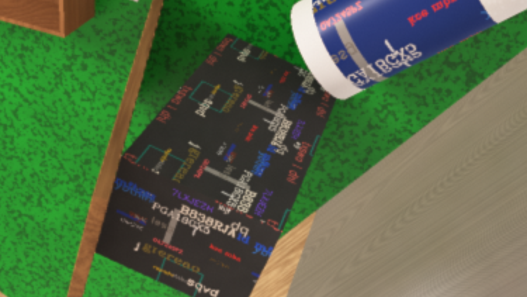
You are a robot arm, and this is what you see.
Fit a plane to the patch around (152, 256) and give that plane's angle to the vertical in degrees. 90°
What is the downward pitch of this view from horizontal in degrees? 55°
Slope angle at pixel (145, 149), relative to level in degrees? 90°
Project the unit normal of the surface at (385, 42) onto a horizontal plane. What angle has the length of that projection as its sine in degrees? 9°
